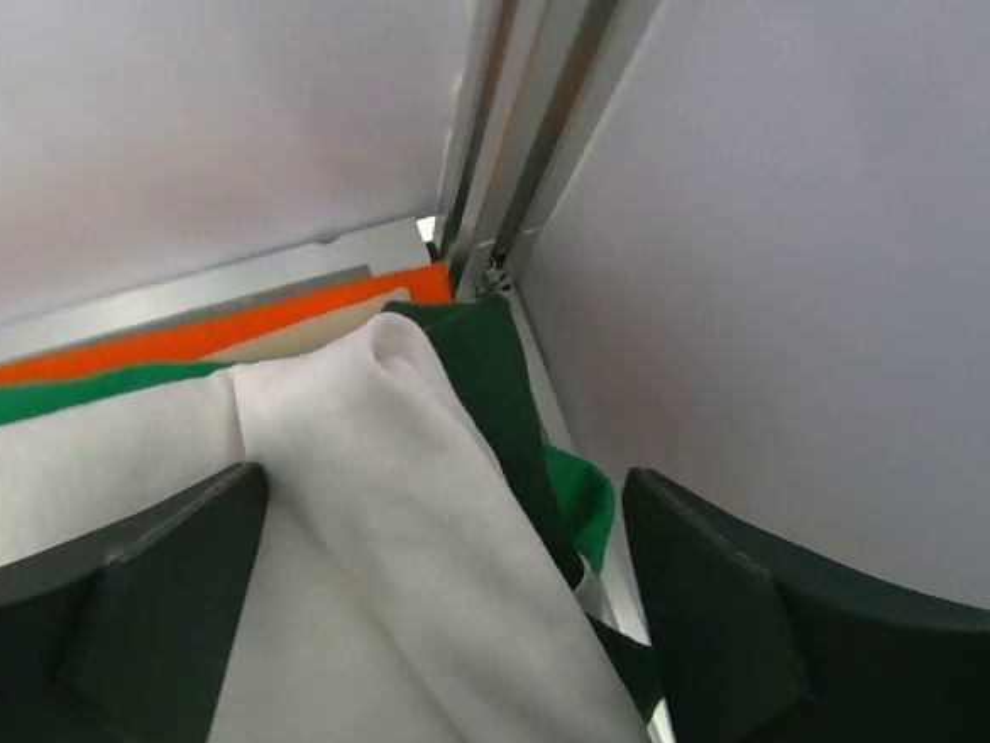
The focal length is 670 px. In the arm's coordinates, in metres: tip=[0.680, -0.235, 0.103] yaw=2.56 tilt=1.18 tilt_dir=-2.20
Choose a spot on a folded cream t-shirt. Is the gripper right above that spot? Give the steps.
Folded cream t-shirt: at (364, 559)
Where the gripper would land: (438, 485)
Offset right in the image ≈ -0.016 m
Offset up in the image ≈ -0.016 m
Image right, in the arm's axes = (cos(yaw), sin(yaw)) = (cos(2.56), sin(2.56)) = (-0.836, 0.549)
Image up, in the arm's axes = (-sin(yaw), cos(yaw)) = (-0.549, -0.836)
Move = offset right × image right + offset up × image up = -0.016 × (-0.836, 0.549) + (-0.016) × (-0.549, -0.836) = (0.022, 0.005) m
New position = tip + move = (0.680, -0.235) + (0.022, 0.005) = (0.702, -0.230) m
Length of the move = √(0.022² + 0.005²) = 0.023 m
Lined up (within 0.02 m)? 0.023 ≥ 0.02, so no
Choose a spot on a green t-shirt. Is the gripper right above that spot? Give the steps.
Green t-shirt: at (60, 403)
Where the gripper would land: (438, 485)
Offset right in the image ≈ -0.088 m
Offset up in the image ≈ 0.019 m
Image right, in the arm's axes = (cos(yaw), sin(yaw)) = (cos(2.56), sin(2.56)) = (-0.836, 0.549)
Image up, in the arm's axes = (-sin(yaw), cos(yaw)) = (-0.549, -0.836)
Move = offset right × image right + offset up × image up = -0.088 × (-0.836, 0.549) + 0.019 × (-0.549, -0.836) = (0.063, -0.064) m
New position = tip + move = (0.680, -0.235) + (0.063, -0.064) = (0.743, -0.299) m
Length of the move = √(0.063² + (-0.064)²) = 0.090 m
Lined up (within 0.02 m)? 0.090 ≥ 0.02, so no
